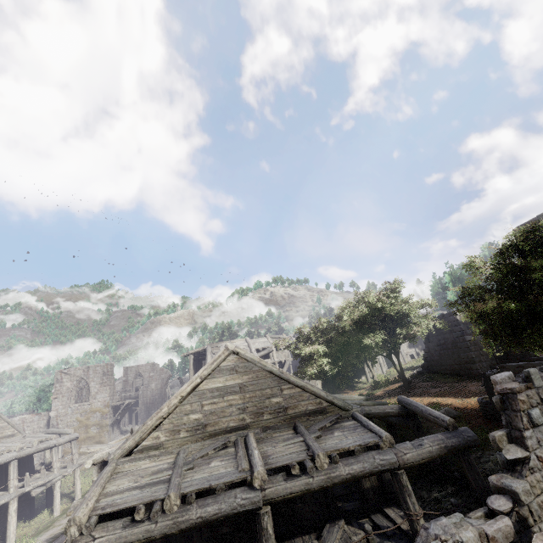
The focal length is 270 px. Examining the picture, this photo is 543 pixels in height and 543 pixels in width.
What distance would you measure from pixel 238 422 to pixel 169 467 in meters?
2.57

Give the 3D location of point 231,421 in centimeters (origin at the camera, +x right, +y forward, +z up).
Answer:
(-147, 992, -547)

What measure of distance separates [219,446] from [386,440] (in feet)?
17.5

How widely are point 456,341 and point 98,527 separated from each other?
81.6 feet

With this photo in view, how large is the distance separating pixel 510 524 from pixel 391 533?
3472 mm

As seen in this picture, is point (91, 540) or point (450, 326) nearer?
point (91, 540)

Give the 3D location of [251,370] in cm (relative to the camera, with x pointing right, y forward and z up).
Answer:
(-78, 1058, -385)

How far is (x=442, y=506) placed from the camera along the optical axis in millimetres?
8539

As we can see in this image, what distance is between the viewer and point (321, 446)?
8.43m

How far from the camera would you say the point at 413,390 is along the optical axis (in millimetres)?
19828

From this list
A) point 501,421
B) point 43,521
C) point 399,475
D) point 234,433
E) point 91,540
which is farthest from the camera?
point 43,521

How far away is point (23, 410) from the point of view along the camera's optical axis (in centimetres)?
3469

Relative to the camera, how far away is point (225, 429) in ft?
32.2

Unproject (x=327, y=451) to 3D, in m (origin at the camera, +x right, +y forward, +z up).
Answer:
(1.66, 8.10, -5.38)

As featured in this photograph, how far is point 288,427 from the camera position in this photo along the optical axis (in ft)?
32.7

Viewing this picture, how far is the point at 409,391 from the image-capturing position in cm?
1981

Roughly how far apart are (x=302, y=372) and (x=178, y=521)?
15008 millimetres

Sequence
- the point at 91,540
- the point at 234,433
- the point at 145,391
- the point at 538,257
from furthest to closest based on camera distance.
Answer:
the point at 145,391, the point at 538,257, the point at 234,433, the point at 91,540

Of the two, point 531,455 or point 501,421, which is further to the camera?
point 501,421

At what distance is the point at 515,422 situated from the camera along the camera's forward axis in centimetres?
730

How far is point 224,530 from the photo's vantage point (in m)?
8.36

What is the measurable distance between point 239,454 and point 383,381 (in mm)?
24994

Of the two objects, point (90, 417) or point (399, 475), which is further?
point (90, 417)
